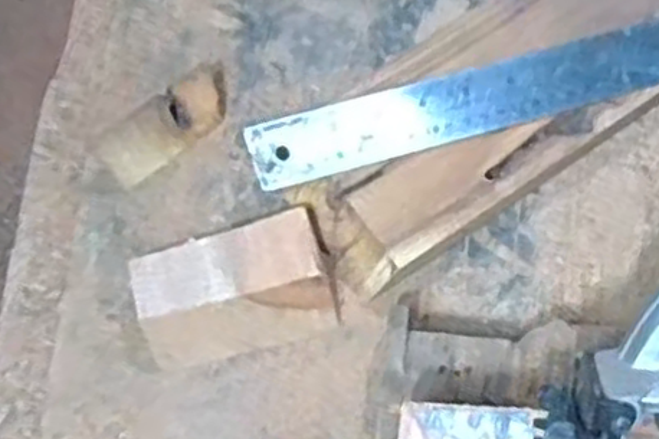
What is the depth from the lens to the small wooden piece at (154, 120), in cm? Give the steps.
Opposite edges: (104, 168), (224, 81)
True span parallel to the image plane ~ 8.7 cm
Apparent span = sqrt((224 - 104)**2 + (168 - 81)**2) = 148 px
Focal length ~ 940 px
Depth = focal length * true span / apparent span = 940 * 8.7 / 148 = 55.3 cm
